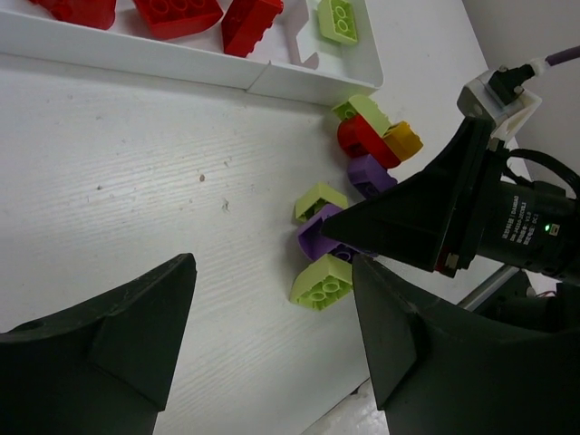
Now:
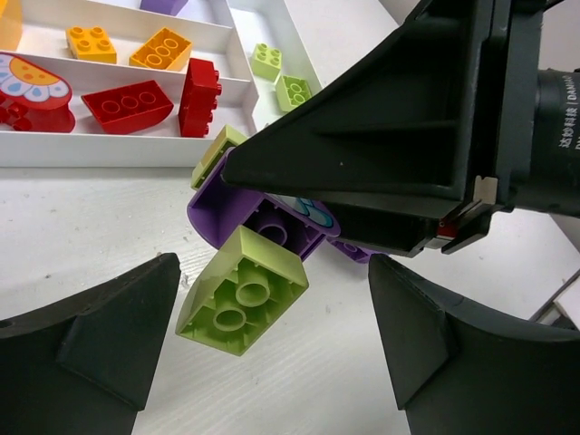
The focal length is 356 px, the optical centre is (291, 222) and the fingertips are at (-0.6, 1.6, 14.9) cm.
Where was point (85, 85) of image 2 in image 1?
out of view
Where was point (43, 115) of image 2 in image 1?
[87, 3]
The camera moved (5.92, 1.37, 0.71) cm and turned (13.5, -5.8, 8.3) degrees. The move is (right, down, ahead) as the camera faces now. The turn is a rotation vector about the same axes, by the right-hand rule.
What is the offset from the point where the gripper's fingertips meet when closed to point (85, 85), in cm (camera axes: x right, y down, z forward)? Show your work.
Match in image 1: out of view, so can't triangulate
Depth by eye ≈ 29.3 cm
Right of the camera ≈ -17.2 cm
Down from the camera ≈ -11.4 cm
Offset = (right, down, depth) − fingertips = (-17.2, -11.4, 29.3) − (-0.6, 1.6, 14.9) = (-16.6, -13.0, 14.4) cm
Between the fingers? no
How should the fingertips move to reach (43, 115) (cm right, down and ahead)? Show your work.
Match in image 1: (87, 3)
Lens distortion: small
Corrected for the turn = (87, 3) rotated by (-13.5, 5.8, -8.3) degrees = (129, 137)
Disparity in x = 129 − 43 = 86 px
Pixels from centre = 129 − 291 = -162 px
Depth = (focal length × move right − pixels from centre × move ahead) ÷ disparity = (356 × 5.92 − (-162) × 0.71) ÷ 86 = (2107.52 − (-115.02)) ÷ 86 = 2222.54 ÷ 86 = 25.8 cm
Right of the camera ≈ -18.2 cm
Down from the camera ≈ -7.9 cm
Offset = (right, down, depth) − fingertips = (-18.2, -7.9, 25.8) − (-0.6, 1.6, 14.9) = (-17.6, -9.5, 10.9) cm
Between the fingers? no
